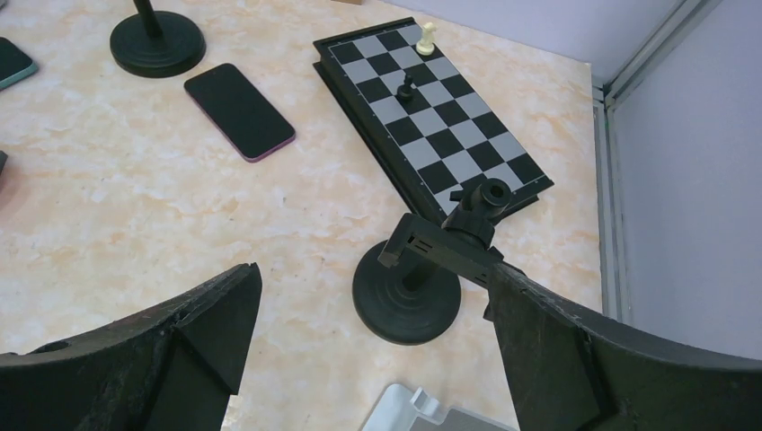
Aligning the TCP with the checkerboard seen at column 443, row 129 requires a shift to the right.
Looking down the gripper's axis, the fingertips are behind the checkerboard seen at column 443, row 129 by 30.5 cm.
